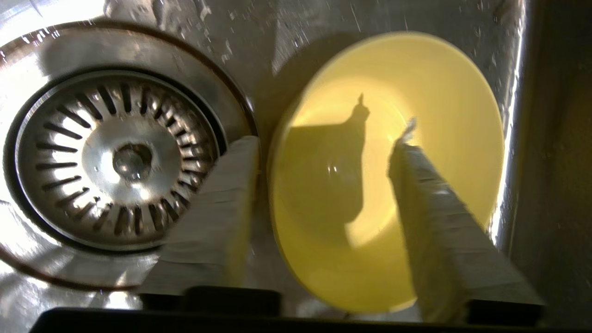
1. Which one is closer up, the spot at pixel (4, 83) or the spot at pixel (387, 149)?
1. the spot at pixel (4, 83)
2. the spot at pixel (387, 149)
1
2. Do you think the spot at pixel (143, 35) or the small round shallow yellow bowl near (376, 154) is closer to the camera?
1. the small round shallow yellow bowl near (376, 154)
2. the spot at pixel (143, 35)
2
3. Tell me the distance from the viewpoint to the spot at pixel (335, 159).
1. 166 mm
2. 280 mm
1
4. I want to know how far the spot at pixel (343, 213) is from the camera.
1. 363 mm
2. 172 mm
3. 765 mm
2
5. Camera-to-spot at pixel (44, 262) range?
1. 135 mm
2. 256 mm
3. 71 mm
1
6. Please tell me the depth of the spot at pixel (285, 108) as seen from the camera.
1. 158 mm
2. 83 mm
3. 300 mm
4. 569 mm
1
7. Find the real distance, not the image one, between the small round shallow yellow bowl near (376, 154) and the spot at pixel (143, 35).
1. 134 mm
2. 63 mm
1
